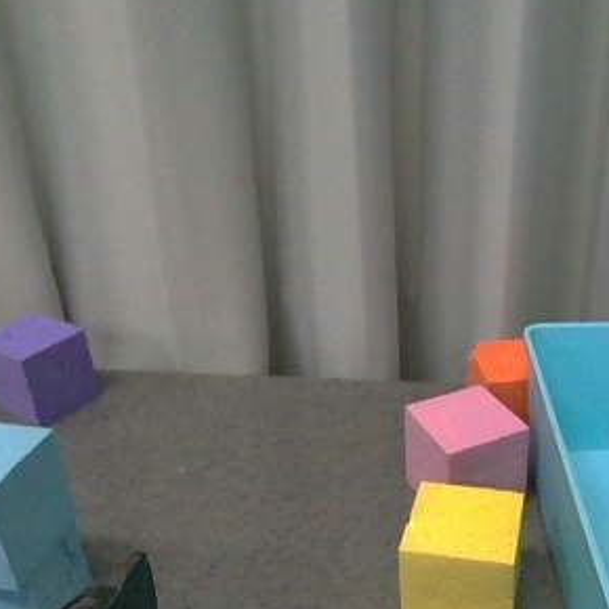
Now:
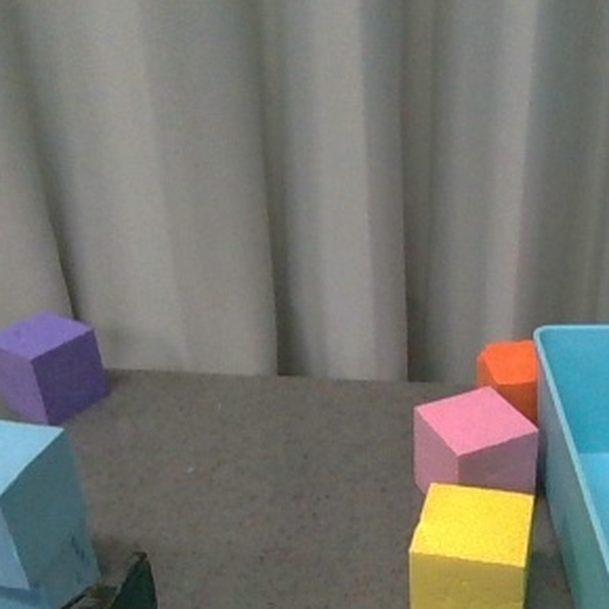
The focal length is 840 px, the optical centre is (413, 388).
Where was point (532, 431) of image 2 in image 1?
[522, 429]
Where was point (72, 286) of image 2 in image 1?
[63, 287]
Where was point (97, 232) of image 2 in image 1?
[87, 232]
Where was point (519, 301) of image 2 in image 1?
[510, 299]
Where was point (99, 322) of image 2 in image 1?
[90, 323]
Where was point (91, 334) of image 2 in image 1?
[82, 335]
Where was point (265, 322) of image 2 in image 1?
[257, 322]
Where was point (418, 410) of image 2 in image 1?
[409, 409]
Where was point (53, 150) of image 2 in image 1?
[42, 151]
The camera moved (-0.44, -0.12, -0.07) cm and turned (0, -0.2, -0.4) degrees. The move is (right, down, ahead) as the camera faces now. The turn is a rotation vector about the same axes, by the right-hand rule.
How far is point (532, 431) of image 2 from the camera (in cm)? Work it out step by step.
In image 1: (522, 429)
Lens distortion: small
Corrected for the turn = (522, 429) rotated by (0, 0.2, 0.4) degrees = (525, 430)
Disparity in x = 525 - 532 = -7 px, too small to triangulate
Depth ≈ 52.0 cm
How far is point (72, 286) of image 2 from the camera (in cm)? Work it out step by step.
In image 1: (63, 287)
Lens distortion: small
Corrected for the turn = (63, 287) rotated by (0, 0.2, 0.4) degrees = (67, 285)
Disparity in x = 67 - 72 = -5 px, too small to triangulate
Depth ≈ 70.6 cm
